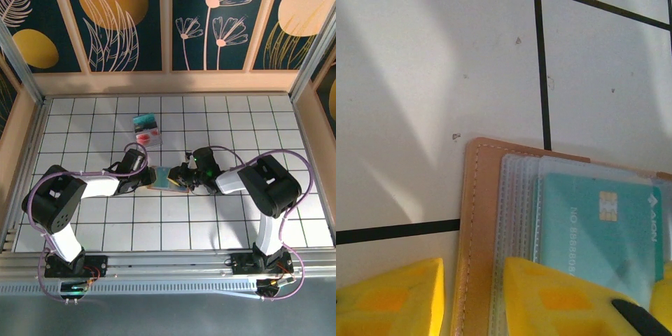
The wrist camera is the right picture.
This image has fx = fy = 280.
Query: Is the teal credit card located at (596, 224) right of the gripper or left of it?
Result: Right
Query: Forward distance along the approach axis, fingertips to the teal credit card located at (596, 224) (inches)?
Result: 0.6in
